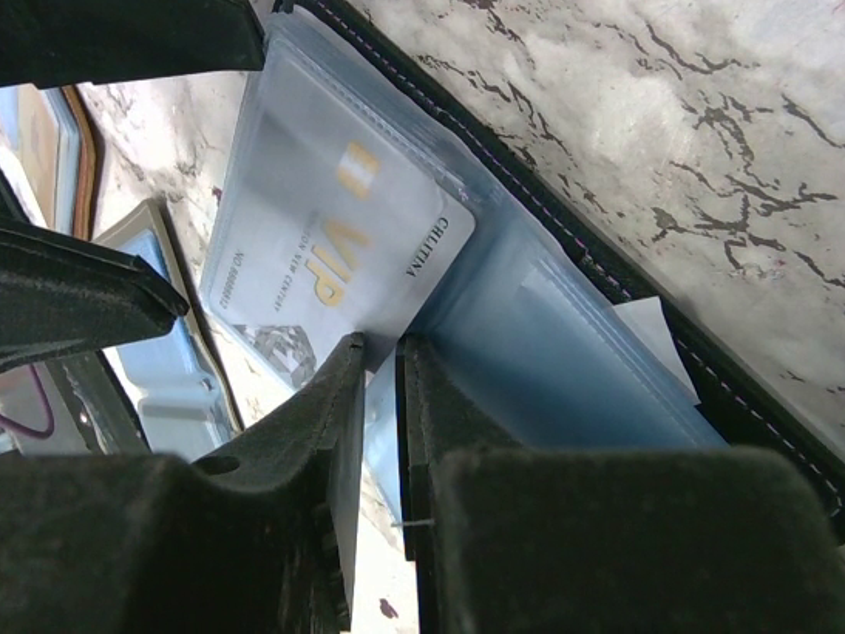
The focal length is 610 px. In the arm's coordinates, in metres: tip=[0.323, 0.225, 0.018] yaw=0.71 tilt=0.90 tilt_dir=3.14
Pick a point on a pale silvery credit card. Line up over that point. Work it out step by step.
Pale silvery credit card: at (342, 238)
Where the gripper would land: (393, 346)
Gap right in the picture ≈ -0.005 m
Gap up in the picture ≈ 0.028 m
Picture right, in the arm's axes = (cos(yaw), sin(yaw)) = (cos(0.71), sin(0.71)) = (0.758, 0.652)
Picture up, in the arm's axes = (-sin(yaw), cos(yaw)) = (-0.652, 0.758)
Move = gap right * picture right + gap up * picture up = -0.005 * (0.758, 0.652) + 0.028 * (-0.652, 0.758) = (-0.022, 0.018) m
Target = tip + move = (0.323, 0.225) + (-0.022, 0.018) = (0.301, 0.243) m
Distance to move = sqrt((-0.022)^2 + 0.018^2) = 0.028 m
Lined up before the move (within 0.02 m)? 0.028 >= 0.02, so no
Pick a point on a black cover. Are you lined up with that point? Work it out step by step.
Black cover: at (743, 410)
Where the gripper would land: (393, 346)
Gap right in the picture ≈ 0.078 m
Gap up in the picture ≈ 0.012 m, after correcting for the viewing angle (in raw pixels, the point is below the landing spot)
Picture right, in the arm's axes = (cos(yaw), sin(yaw)) = (cos(0.71), sin(0.71)) = (0.758, 0.652)
Picture up, in the arm's axes = (-sin(yaw), cos(yaw)) = (-0.652, 0.758)
Move = gap right * picture right + gap up * picture up = 0.078 * (0.758, 0.652) + 0.012 * (-0.652, 0.758) = (0.051, 0.060) m
Target = tip + move = (0.323, 0.225) + (0.051, 0.060) = (0.374, 0.285) m
Distance to move = sqrt(0.051^2 + 0.060^2) = 0.079 m
Lined up (within 0.02 m)? 0.079 >= 0.02, so no
